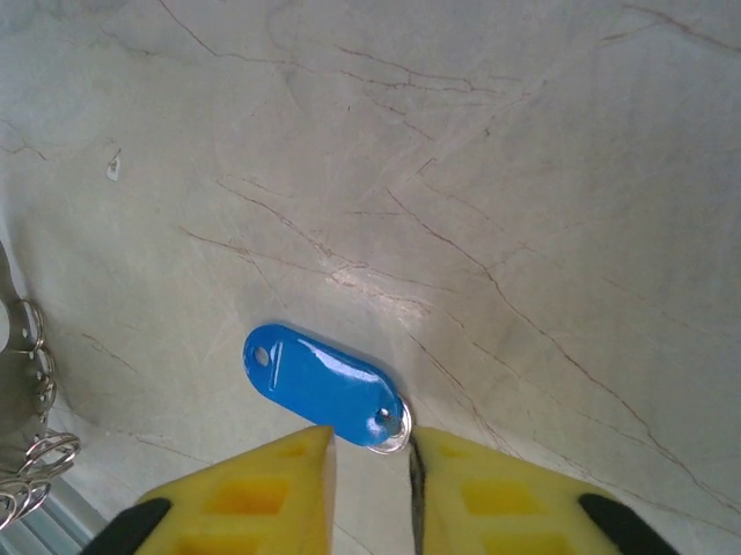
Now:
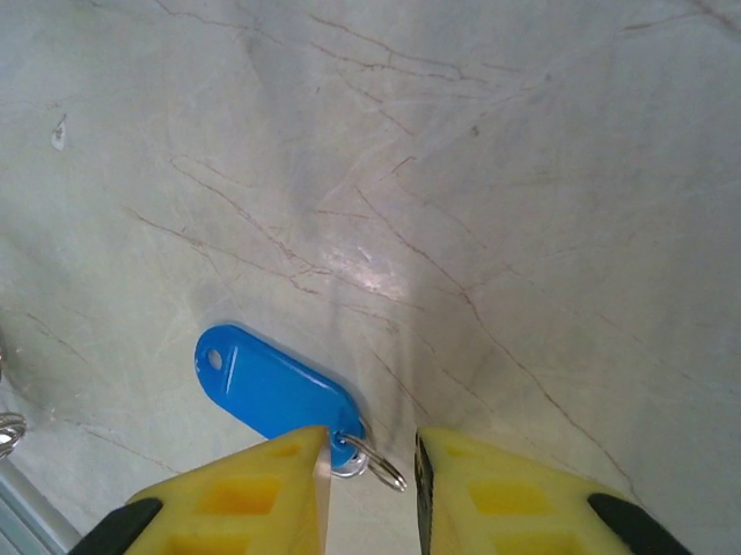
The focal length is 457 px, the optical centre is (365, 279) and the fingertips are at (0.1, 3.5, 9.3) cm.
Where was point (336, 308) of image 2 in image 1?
[373, 297]
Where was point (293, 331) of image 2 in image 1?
[334, 322]
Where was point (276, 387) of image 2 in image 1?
[320, 376]
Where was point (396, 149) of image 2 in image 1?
[419, 153]
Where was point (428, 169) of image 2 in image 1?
[449, 167]
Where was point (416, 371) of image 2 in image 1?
[448, 347]
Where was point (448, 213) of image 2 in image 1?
[468, 204]
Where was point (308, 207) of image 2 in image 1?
[344, 210]
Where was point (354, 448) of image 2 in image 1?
[395, 425]
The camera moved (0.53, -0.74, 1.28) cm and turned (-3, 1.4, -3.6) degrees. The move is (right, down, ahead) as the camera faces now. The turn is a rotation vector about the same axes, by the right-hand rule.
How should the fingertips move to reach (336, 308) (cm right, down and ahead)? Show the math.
Match in image 1: (373, 297)
Lens distortion: small
Without the rotation = (373, 297) rotated by (3, -1.4, 3.6) degrees = (361, 273)
Shift in y = 273 - 308 = -35 px
Pixels from centre = 273 - 279 = -6 px
Depth = (focal length × move down - pixels from centre × move ahead) / shift = (457 × (-0.74) - (-6) × 1.28) / (-35) = (-338.18 - (-7.68)) / (-35) = -330.5 / (-35) = 9.4 cm
Right of the camera = (x - centre x) × depth / focal length = (336 - 365) × 9.4 / 457 = -0.6 cm
Down from the camera = (y - centre y) × depth / focal length = (308 - 279) × 9.4 / 457 = 0.6 cm
From the fingertips = (right, down, depth) - fingertips = (-0.6, 0.6, 9.4) - (0.1, 3.5, 9.3) = (-0.7, -2.9, 0.1) cm
Between the fingers? no
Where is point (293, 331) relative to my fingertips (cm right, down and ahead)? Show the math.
Match in image 1: (334, 322)
Lens distortion: small
Without the rotation = (334, 322) rotated by (3, -1.4, 3.6) degrees = (321, 296)
Shift in y = 296 - 331 = -35 px
Pixels from centre = 296 - 279 = 17 px
Depth = (focal length × move down - pixels from centre × move ahead) / shift = (457 × (-0.74) - 17 × 1.28) / (-35) = (-338.18 - 21.76) / (-35) = -359.94 / (-35) = 10.3 cm
Right of the camera = (x - centre x) × depth / focal length = (293 - 365) × 10.3 / 457 = -1.6 cm
Down from the camera = (y - centre y) × depth / focal length = (331 - 279) × 10.3 / 457 = 1.2 cm
From the fingertips = (right, down, depth) - fingertips = (-1.6, 1.2, 10.3) - (0.1, 3.5, 9.3) = (-1.7, -2.3, 1.0) cm
Between the fingers? no
